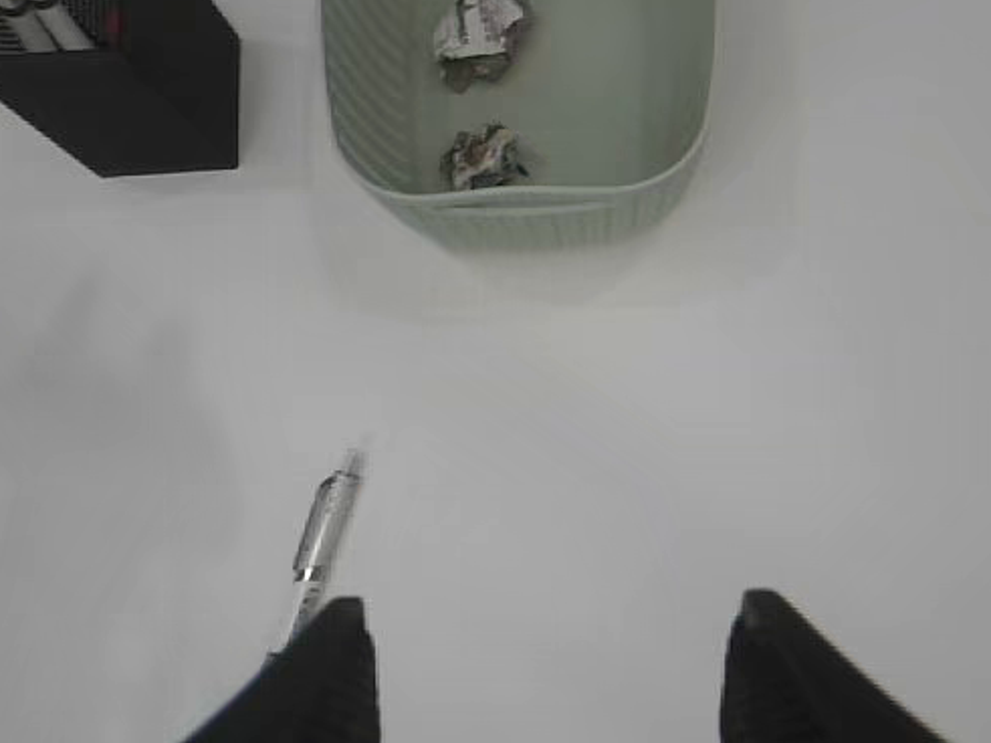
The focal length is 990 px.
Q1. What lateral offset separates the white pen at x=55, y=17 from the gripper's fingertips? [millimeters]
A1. left by 202 mm

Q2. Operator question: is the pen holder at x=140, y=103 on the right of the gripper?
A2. no

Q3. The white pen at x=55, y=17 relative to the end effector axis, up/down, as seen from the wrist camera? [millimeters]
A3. up by 51 mm

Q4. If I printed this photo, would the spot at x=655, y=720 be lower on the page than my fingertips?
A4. yes

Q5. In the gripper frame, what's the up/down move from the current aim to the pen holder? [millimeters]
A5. up by 17 mm

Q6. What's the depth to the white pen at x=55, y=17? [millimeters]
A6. 426 mm

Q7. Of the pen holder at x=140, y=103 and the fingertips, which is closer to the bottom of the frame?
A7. the fingertips

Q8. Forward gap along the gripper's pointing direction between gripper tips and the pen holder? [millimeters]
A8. 348 mm

